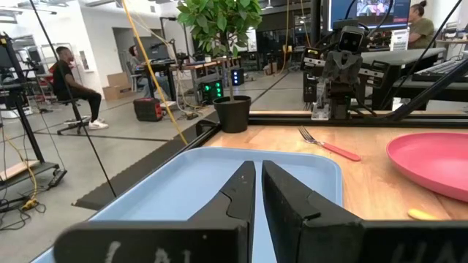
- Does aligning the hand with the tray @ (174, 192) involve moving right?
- No.
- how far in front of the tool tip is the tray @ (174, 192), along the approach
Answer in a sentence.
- Only counting the approach direction, the tray @ (174, 192) is forward of the fingertip plane by 0.290 meters.
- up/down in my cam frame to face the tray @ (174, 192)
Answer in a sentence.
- In my own camera frame, to point at the tray @ (174, 192) I have to go down.
